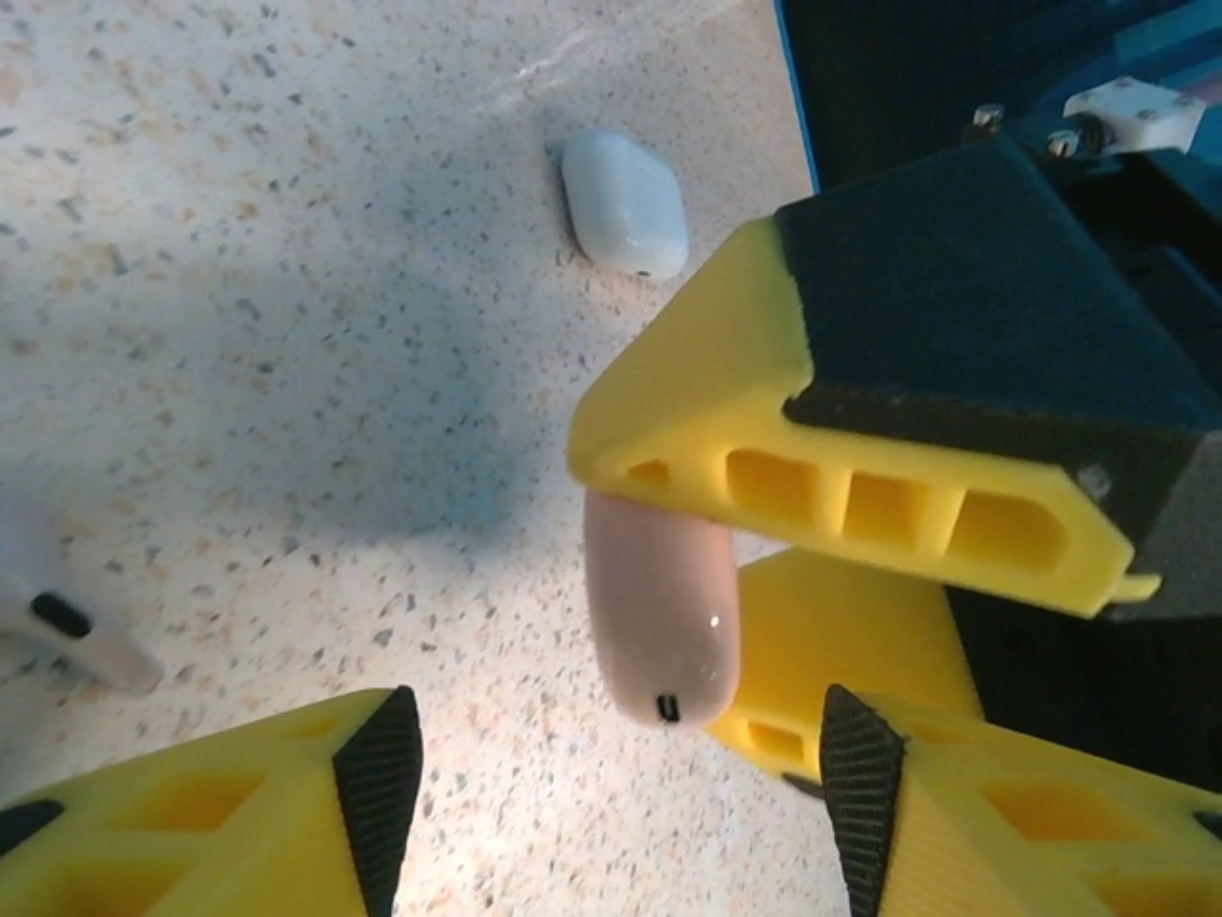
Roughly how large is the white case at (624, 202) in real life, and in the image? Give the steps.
Actual size ≈ 4.4 cm
Opposite edges: (611, 131), (638, 274)
Size in the image = sqrt((638 - 611)^2 + (274 - 131)^2) = 146 px
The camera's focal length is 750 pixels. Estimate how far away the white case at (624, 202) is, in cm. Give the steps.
Distance from the camera = focal length * actual size / size in the image = 750 * 4.4 / 146 = 22.6 cm
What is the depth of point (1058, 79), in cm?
54.8
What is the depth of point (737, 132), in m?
0.420
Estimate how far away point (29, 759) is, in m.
0.092
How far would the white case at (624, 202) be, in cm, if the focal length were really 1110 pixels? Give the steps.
Distance from the camera = focal length * actual size / size in the image = 1110 * 4.4 / 146 = 33.5 cm
